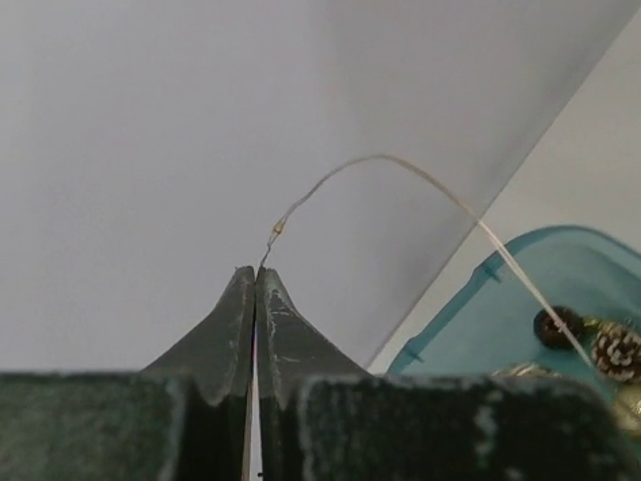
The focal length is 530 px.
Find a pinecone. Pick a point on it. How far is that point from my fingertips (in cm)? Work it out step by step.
Where the fingertips would meet: pixel (257, 280), depth: about 14.9 cm
Pinecone: pixel (624, 354), depth: about 36.2 cm
Forward = object depth - fingertip depth = 36.2 - 14.9 = 21.3 cm
Right of the fingertips: about 25.2 cm
Down from the fingertips: about 7.8 cm
Total distance = sqrt(forward^2 + right^2 + down^2) = sqrt(21.3^2 + 25.2^2 + 7.8^2) = 33.9 cm
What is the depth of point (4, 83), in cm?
48.3
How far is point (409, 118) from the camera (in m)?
0.570
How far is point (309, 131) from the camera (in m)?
0.554
